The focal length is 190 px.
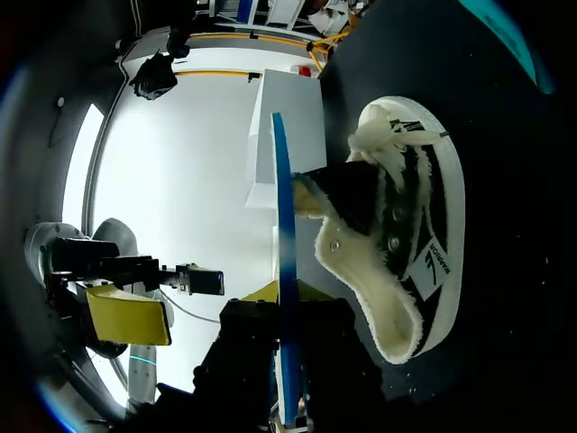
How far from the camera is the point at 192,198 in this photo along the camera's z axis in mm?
1372

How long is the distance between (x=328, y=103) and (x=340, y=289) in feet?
1.224

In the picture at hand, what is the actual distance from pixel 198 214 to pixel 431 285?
4.988ft

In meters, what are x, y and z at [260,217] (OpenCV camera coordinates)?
(-0.244, 0.026, 1.530)

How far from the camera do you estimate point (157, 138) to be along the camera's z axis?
1.287 m

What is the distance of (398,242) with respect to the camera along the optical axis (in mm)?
99

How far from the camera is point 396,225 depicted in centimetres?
10.1

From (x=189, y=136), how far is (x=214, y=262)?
1077 mm

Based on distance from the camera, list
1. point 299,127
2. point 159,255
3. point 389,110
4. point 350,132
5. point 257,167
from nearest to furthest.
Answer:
point 389,110, point 350,132, point 257,167, point 299,127, point 159,255

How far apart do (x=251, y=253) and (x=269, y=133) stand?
1269mm

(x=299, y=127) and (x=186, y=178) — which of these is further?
(x=186, y=178)

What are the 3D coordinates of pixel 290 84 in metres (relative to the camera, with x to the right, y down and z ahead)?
(0.001, -0.299, 0.364)

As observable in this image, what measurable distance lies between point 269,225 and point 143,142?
1398mm

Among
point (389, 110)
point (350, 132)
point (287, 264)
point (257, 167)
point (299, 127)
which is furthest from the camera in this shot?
point (299, 127)

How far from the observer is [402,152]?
0.379ft

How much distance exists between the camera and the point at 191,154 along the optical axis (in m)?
1.380

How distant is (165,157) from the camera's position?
1.309 m

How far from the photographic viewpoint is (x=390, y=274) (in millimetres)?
97

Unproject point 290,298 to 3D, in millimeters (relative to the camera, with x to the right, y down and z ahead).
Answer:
(0, 37, 79)

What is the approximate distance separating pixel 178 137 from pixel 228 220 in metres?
0.868

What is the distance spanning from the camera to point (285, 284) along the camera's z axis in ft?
0.265

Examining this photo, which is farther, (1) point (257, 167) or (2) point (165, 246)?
(2) point (165, 246)

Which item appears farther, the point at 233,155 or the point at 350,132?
the point at 233,155
